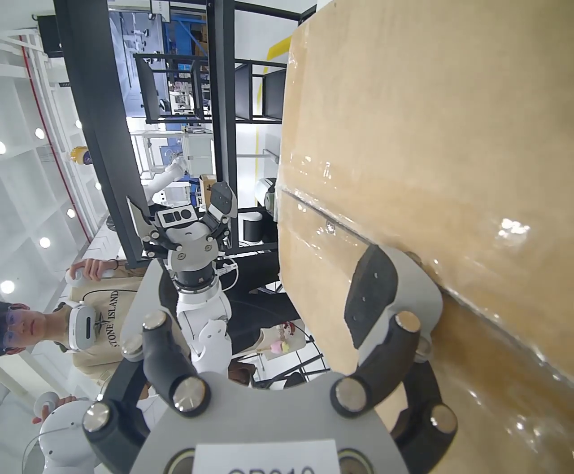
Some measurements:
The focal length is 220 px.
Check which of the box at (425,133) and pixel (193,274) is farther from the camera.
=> pixel (193,274)
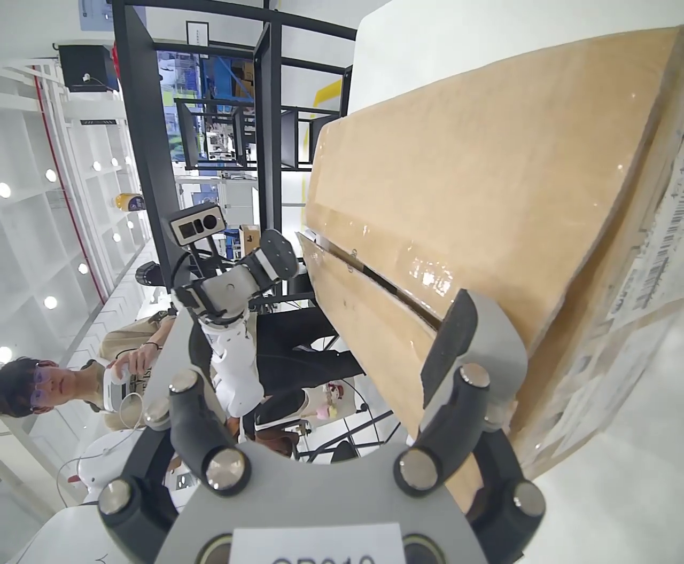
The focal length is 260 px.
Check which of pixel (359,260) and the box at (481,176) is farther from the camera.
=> pixel (359,260)
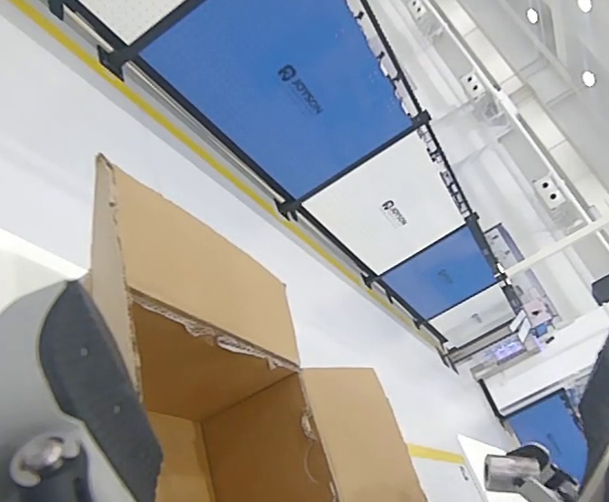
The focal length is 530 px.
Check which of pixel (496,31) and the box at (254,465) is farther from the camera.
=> pixel (496,31)
